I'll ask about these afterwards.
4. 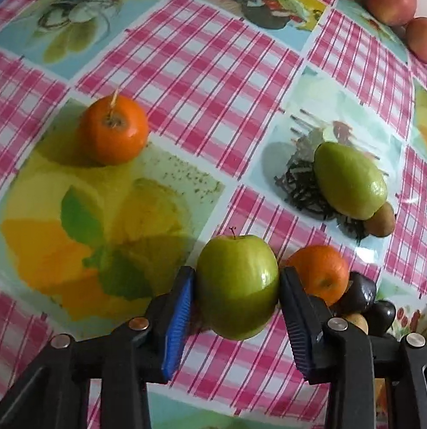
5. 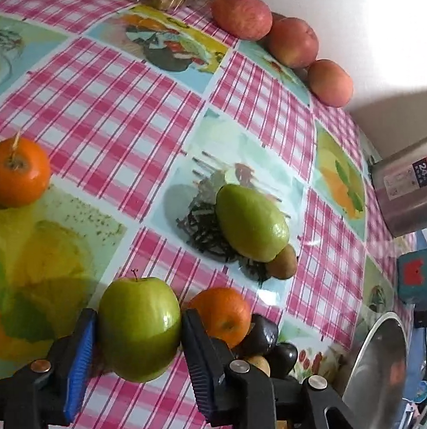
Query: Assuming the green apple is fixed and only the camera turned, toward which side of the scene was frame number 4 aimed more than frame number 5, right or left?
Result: left
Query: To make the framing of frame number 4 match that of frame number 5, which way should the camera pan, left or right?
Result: right
